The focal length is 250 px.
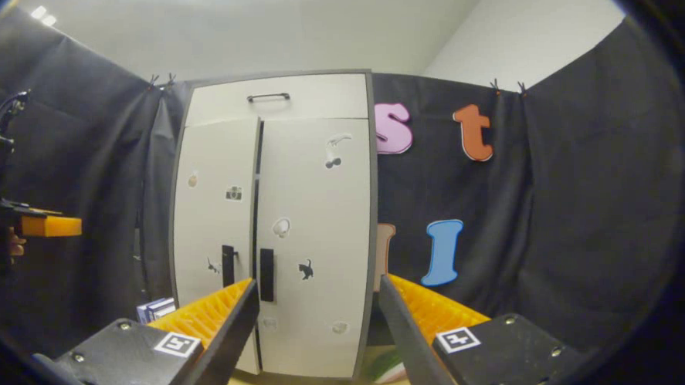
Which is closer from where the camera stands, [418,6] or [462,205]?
[462,205]

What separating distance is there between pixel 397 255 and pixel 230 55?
100.72 inches

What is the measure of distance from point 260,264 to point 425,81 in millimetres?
1073

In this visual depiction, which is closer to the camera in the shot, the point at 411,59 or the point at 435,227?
the point at 435,227

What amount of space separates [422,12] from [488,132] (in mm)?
1681

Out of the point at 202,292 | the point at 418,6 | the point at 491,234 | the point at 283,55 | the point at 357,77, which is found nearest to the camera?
the point at 202,292

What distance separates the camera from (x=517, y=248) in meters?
0.88

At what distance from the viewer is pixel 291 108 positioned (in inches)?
22.98

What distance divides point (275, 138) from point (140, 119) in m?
0.79

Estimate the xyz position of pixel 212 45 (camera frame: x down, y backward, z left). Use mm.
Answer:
(-1648, -1791, 1251)

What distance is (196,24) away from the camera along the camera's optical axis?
1439 millimetres

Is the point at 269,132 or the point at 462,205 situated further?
the point at 462,205

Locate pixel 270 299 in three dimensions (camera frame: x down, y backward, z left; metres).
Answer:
(0.276, -0.490, 0.153)

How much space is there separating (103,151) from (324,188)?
889 mm

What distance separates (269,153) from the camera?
55.3cm

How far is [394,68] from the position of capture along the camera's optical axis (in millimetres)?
2529

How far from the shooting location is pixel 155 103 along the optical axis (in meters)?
0.85

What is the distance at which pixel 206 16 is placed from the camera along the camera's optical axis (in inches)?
54.61

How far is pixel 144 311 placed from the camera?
50.8 centimetres

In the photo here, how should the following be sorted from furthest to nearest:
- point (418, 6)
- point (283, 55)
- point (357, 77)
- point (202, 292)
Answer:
1. point (283, 55)
2. point (418, 6)
3. point (357, 77)
4. point (202, 292)

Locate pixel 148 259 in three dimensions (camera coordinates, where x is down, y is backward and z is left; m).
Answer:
(0.346, -0.777, 0.806)

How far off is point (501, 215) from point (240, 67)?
9.124 ft

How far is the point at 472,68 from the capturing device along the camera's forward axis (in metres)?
1.60
